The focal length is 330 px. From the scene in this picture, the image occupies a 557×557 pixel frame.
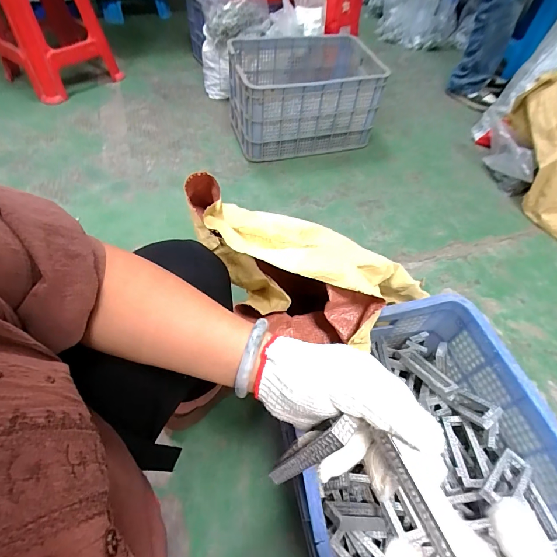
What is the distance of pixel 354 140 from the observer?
4.400 ft

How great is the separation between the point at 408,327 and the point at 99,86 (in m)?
1.609

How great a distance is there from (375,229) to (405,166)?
420mm

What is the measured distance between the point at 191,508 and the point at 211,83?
4.967 ft

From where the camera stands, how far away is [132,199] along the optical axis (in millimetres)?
1163

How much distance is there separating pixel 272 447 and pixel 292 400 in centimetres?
52.2

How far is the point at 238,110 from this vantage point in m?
1.259

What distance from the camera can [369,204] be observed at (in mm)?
1165

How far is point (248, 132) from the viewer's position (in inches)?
45.41

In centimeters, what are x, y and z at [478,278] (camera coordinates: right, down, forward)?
(59.0, 0.1, 98.4)

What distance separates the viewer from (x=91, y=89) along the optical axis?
1469mm

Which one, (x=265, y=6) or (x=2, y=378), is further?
(x=265, y=6)

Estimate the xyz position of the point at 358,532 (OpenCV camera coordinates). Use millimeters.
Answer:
(112, 354, 466)

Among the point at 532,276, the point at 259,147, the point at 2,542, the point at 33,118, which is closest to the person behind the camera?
the point at 2,542

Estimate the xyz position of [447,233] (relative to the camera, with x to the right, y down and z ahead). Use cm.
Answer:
(55.8, -14.9, 110.1)

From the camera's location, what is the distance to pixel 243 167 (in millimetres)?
1231

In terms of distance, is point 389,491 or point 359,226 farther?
point 359,226

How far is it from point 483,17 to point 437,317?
5.333 ft

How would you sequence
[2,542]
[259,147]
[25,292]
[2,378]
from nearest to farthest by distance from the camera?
[2,542], [2,378], [25,292], [259,147]

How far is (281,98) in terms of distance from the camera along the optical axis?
1065mm

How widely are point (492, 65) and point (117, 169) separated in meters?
1.773

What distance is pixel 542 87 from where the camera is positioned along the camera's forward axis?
1.110 metres

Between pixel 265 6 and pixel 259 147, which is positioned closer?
pixel 259 147
